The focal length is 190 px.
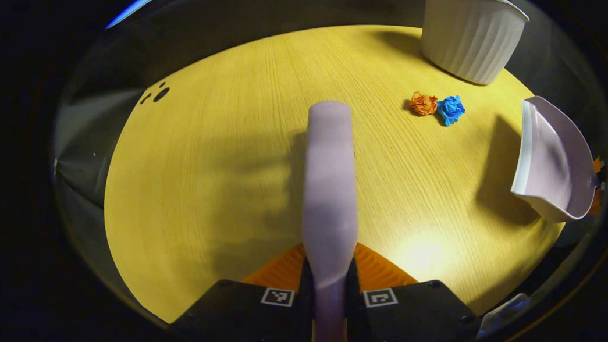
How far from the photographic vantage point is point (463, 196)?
143mm

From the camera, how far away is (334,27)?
1.110 ft

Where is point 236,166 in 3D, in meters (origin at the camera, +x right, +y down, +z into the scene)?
(-0.077, -0.006, 0.202)

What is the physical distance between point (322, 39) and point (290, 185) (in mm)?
360

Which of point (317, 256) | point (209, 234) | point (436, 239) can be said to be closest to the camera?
point (317, 256)

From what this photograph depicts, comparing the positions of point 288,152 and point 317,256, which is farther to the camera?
point 288,152

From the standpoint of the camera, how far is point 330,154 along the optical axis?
12.0cm

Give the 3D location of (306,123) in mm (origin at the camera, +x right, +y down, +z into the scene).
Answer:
(2, -64, 211)

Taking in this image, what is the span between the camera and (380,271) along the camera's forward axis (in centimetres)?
8.9

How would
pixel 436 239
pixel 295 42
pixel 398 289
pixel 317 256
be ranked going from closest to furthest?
pixel 398 289 < pixel 317 256 < pixel 436 239 < pixel 295 42

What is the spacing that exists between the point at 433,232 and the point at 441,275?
0.056m

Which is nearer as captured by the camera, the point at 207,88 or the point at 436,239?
the point at 436,239

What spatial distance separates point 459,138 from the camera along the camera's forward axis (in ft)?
0.558

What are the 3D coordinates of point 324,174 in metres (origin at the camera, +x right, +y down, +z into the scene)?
(0.013, 0.002, 0.115)

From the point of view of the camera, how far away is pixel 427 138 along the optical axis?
0.585 feet

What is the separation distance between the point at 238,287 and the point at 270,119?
20.5cm

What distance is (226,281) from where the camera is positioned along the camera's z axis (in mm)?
74

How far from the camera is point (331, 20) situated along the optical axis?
0.316 metres

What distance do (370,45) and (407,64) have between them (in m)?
0.098

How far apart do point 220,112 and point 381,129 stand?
22.5 centimetres

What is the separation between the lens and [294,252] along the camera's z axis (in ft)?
0.399

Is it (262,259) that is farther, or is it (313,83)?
(313,83)

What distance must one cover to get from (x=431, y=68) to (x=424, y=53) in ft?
0.202
